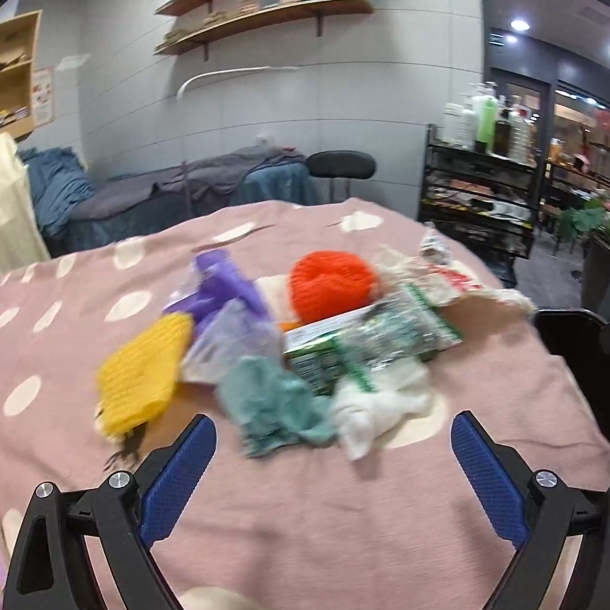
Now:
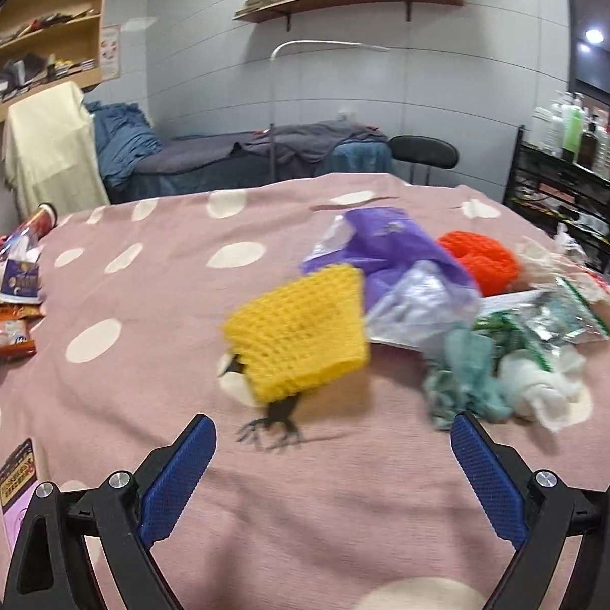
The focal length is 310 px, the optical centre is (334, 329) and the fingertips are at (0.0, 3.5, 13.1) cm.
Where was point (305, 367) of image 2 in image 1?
[132, 409]
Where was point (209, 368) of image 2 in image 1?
[91, 412]
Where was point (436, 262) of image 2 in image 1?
[243, 300]
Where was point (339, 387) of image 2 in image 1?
[171, 422]
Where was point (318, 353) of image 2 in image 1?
[141, 396]
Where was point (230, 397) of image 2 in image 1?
[100, 436]
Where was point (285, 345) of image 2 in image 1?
[125, 391]
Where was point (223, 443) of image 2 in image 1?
[96, 472]
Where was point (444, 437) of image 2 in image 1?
[251, 462]
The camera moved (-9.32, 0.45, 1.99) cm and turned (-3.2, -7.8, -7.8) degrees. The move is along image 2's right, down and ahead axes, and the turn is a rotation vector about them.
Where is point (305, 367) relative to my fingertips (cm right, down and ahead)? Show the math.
Same point in image 1: (132, 409)
Lens distortion: too large to triangulate
Depth by eye ≈ 15.7 cm
Right of the camera = (x - centre x) · depth / focal length = (305 - 334) · 15.7 / 310 = -1.5 cm
Down from the camera = (y - centre y) · depth / focal length = (367 - 329) · 15.7 / 310 = 1.9 cm
Offset = (right, down, depth) - fingertips = (-1.5, 1.9, 15.7) - (0.0, 3.5, 13.1) = (-1.5, -1.6, 2.6) cm
Is that point where the fingertips would close? no
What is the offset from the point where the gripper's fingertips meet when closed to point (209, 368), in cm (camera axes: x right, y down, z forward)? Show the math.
Same point in image 1: (91, 412)
Lens distortion: too large to triangulate
Depth by eye ≈ 19.9 cm
Right of the camera ≈ -8.6 cm
Down from the camera ≈ 2.6 cm
Offset = (right, down, depth) - fingertips = (-8.6, 2.6, 19.9) - (0.0, 3.5, 13.1) = (-8.6, -0.9, 6.8) cm
Is that point where the fingertips would close? no
